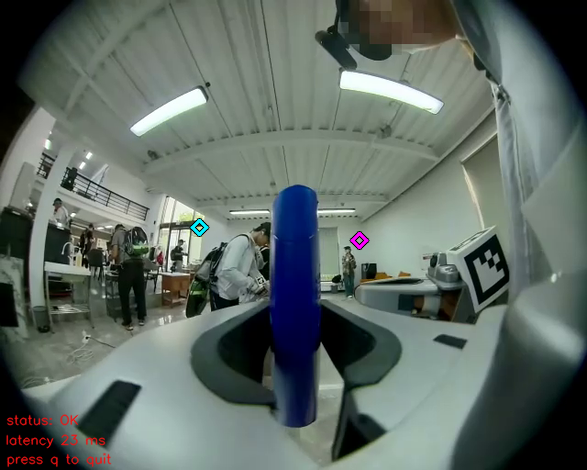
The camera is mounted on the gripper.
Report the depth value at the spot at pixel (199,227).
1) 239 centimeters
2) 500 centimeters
2
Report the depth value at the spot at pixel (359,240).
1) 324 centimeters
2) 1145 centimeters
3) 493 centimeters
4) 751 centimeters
3
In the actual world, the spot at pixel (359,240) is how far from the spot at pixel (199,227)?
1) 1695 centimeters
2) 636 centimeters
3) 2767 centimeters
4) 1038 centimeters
2
